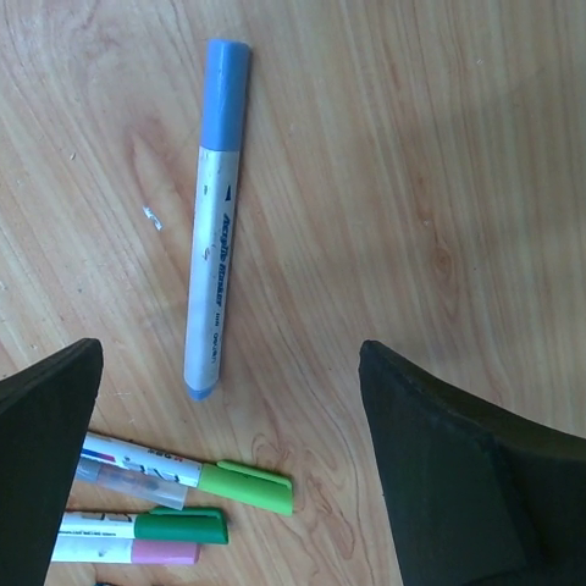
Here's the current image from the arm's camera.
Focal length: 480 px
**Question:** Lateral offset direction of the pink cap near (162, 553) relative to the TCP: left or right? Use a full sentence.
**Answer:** With the gripper as reference, the pink cap near (162, 553) sits to the left.

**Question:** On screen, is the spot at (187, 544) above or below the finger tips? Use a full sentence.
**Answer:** In the image, the spot at (187, 544) is below the finger tips.

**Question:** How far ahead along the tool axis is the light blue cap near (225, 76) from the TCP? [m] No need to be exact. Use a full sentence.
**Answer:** For the fingertips to be even with the light blue cap near (225, 76), the arm must advance 0.05 m.

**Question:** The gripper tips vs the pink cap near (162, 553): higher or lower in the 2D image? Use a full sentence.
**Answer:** The gripper tips are higher in the 2D image.

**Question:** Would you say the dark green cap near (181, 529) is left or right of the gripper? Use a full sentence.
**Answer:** The dark green cap near (181, 529) is positioned to the gripper's left.

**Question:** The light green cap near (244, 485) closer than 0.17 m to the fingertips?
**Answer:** yep

